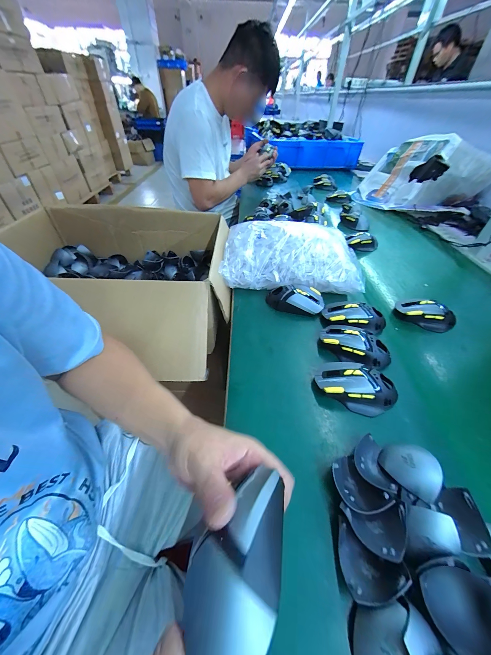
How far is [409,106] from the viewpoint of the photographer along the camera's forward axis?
1366 millimetres

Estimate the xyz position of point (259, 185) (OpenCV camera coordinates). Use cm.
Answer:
(6.9, -70.3, 117.8)

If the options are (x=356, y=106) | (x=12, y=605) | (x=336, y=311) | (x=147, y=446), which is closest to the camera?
(x=12, y=605)

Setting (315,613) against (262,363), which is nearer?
(315,613)

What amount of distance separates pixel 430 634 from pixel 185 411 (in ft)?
0.911

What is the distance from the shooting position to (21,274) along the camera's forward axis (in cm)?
23.5

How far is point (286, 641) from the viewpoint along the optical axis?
0.204 metres

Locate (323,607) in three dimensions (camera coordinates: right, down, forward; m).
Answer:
(0.071, 0.257, 0.218)

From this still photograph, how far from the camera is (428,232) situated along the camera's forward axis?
0.827 m

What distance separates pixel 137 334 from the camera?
0.419m

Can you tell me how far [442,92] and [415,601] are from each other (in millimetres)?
1772

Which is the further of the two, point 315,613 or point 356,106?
point 356,106

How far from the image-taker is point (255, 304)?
53.1cm

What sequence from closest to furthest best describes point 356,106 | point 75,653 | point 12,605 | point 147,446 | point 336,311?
point 12,605 < point 75,653 < point 147,446 < point 336,311 < point 356,106

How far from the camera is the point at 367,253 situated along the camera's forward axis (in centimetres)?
71.0

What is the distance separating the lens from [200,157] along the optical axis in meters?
0.891

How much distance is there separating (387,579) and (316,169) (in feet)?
5.524

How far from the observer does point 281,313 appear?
502 millimetres

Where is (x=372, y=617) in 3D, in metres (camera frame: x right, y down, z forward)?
(0.108, 0.247, 0.203)

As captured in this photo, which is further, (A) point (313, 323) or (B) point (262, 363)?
(A) point (313, 323)

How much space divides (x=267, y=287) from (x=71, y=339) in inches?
14.69

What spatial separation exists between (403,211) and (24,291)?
118.2 centimetres

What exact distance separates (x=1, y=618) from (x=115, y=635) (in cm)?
13.5
